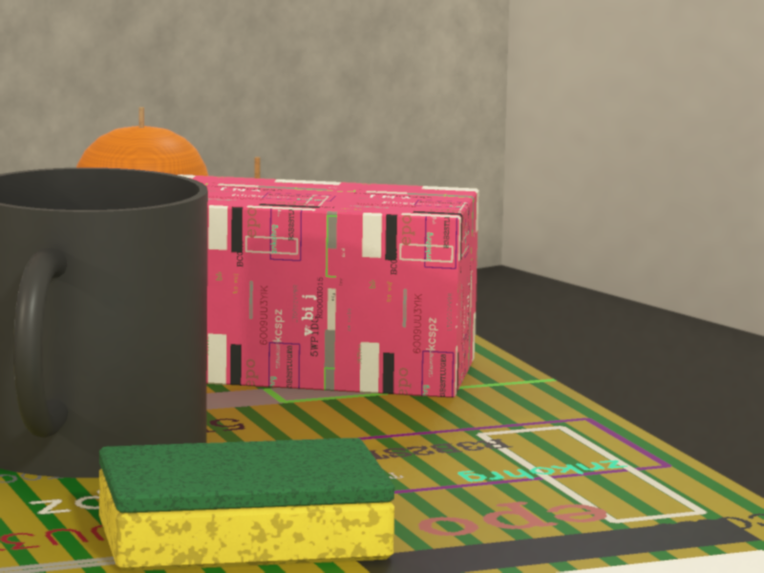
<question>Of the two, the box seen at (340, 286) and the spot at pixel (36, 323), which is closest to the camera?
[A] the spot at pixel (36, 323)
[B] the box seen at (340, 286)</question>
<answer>[A] the spot at pixel (36, 323)</answer>
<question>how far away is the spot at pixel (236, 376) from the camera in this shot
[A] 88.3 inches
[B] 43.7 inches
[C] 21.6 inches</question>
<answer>[B] 43.7 inches</answer>
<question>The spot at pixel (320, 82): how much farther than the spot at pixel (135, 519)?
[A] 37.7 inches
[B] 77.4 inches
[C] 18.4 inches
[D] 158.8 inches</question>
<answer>[D] 158.8 inches</answer>
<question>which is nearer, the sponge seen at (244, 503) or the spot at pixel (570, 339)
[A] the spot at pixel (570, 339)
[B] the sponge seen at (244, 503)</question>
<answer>[B] the sponge seen at (244, 503)</answer>
